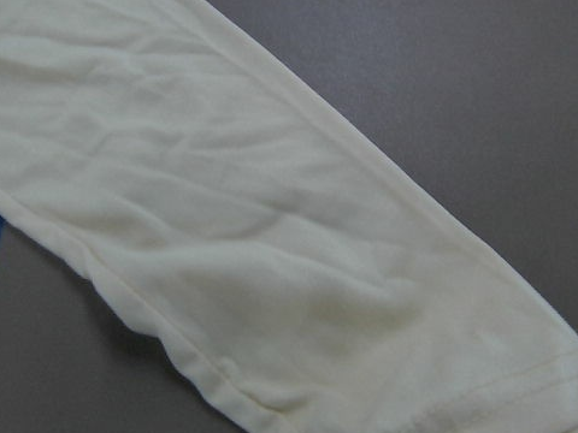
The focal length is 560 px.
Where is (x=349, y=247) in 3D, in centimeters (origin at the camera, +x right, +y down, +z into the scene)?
(2.3, 1.2, 21.4)

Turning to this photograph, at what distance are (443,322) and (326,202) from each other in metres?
0.063

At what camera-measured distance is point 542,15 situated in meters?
0.256

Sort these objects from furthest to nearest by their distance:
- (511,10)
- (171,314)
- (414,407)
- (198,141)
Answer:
(511,10) → (198,141) → (171,314) → (414,407)

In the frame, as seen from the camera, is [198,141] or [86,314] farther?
[198,141]

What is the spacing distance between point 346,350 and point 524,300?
0.068 m

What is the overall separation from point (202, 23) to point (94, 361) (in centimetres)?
15.2

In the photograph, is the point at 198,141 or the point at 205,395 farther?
the point at 198,141

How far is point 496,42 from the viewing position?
9.86 inches

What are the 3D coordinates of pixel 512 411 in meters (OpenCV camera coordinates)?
(0.072, 0.063, 0.180)

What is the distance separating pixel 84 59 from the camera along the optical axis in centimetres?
24.7

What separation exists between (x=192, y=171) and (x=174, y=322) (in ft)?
0.199

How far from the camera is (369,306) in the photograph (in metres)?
0.204

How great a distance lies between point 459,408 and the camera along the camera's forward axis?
0.598 ft

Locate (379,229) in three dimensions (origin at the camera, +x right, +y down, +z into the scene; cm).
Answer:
(3.6, 0.5, 21.6)

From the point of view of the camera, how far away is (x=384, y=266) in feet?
0.691

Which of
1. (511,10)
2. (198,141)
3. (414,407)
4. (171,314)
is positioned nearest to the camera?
(414,407)

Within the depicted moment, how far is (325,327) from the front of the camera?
7.92 inches

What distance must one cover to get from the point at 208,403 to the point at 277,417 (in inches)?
0.94

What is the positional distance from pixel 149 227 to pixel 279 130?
6.6 cm

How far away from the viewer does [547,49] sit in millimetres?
249

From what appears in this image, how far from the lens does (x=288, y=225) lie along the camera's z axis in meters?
0.218

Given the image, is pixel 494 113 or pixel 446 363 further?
pixel 494 113
